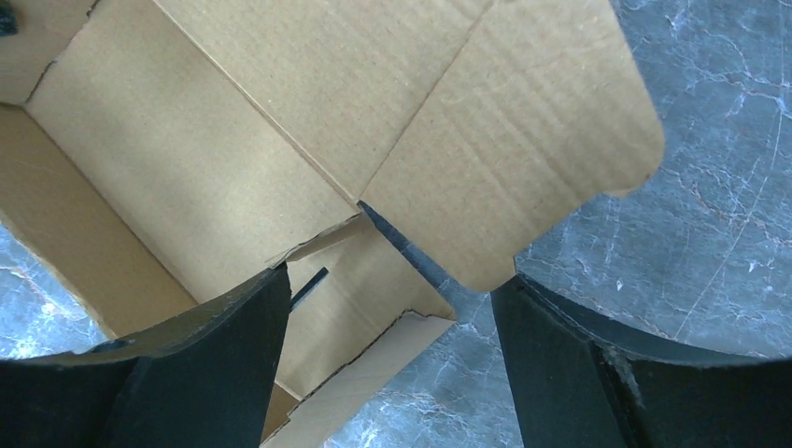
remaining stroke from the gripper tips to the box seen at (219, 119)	7.8 cm
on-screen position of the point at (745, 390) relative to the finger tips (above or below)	below
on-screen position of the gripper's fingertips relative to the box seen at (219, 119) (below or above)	below
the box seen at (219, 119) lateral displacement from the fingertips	left by 8.1 cm
